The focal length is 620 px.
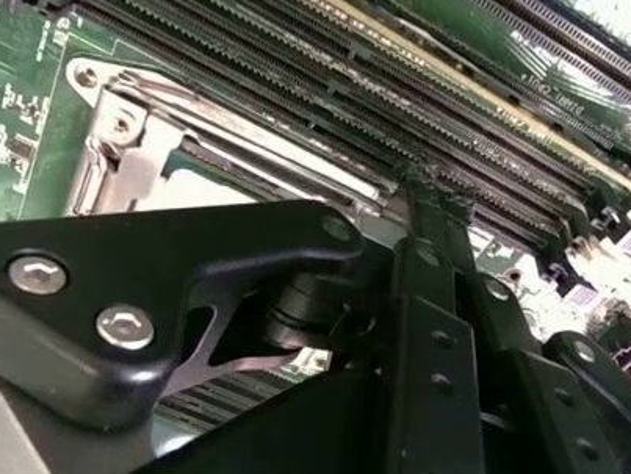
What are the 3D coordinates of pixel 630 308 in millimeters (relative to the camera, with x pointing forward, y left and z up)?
(178, -94, -22)

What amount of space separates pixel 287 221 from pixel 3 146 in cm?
10.4

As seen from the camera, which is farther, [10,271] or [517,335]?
[517,335]

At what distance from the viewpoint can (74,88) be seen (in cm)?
16.2

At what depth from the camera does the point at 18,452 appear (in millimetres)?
71

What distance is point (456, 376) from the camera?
8.3cm

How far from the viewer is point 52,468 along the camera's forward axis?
0.067m

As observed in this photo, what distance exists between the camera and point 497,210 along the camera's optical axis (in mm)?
162

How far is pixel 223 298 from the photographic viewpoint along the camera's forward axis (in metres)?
0.095

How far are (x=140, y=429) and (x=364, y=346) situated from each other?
0.039 m

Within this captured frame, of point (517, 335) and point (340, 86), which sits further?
point (340, 86)

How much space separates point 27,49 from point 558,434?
147 millimetres

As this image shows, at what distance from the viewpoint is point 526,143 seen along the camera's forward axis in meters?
0.149

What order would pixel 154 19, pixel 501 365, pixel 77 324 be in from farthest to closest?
pixel 154 19, pixel 501 365, pixel 77 324

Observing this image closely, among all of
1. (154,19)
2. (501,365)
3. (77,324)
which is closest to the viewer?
(77,324)

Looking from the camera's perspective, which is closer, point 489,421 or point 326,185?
point 489,421

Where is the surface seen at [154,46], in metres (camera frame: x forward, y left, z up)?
(0.149, 0.037, 0.044)

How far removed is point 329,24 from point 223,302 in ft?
0.246

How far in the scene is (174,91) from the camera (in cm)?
15.6

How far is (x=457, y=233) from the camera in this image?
0.456 feet

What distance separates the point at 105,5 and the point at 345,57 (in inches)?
2.14

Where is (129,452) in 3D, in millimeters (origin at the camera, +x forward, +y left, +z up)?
(72, 21, -25)

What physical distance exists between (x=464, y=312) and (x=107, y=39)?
0.106 m
